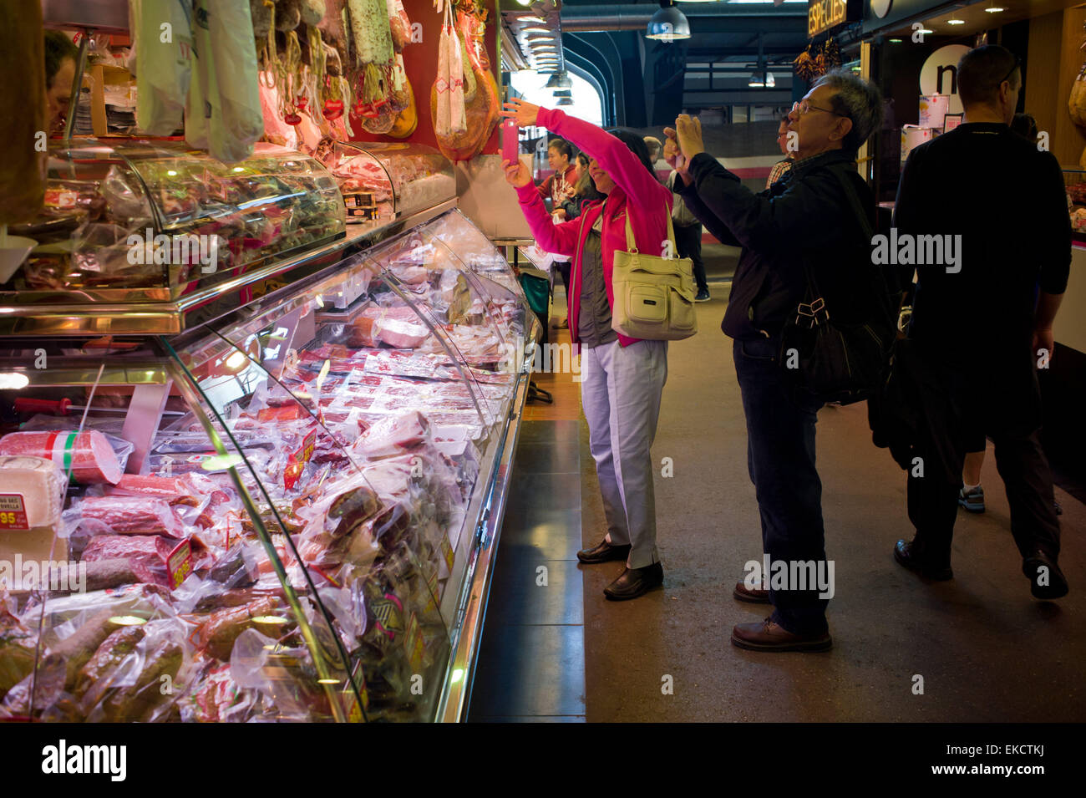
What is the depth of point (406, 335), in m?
3.29
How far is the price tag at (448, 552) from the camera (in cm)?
227.6
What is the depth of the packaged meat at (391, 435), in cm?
244.9
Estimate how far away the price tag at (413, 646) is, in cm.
179.2
